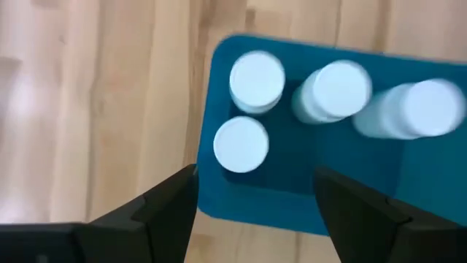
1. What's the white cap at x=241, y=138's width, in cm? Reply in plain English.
The white cap at x=241, y=138 measures 3.4 cm across.
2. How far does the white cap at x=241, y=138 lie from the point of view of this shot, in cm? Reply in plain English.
The white cap at x=241, y=138 has a depth from the camera of 14.6 cm.
